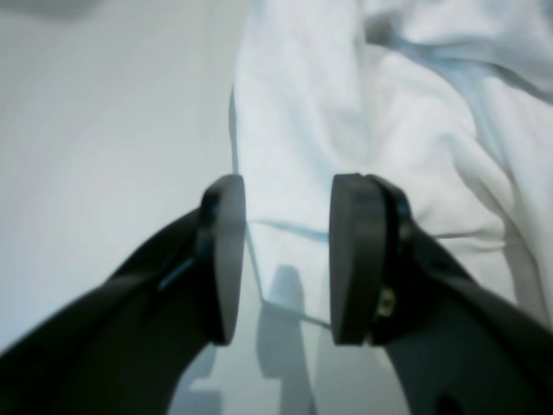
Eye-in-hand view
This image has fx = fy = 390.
Prompt: In three-dimensional space, how far apart are the spot at pixel (261,375) and the spot at pixel (251,122) (centimetres)? Tell me briefly.
Response: That's roughly 12.2 cm.

Prompt: Along the viewing direction, how far away is the spot at pixel (183,119) (centimetres)? Tell me briefly.
Response: I'd say 21.1 cm.

Prompt: In this photo, does the spot at pixel (261,375) lie less than 10 cm from the point the shot was taken from? Write 1 for yes and 0 for no.
Response: 0

Prompt: What depth does the camera see the spot at pixel (333,121) at (centimetres)? Tell me briefly.
Response: Maybe 19.3 cm.

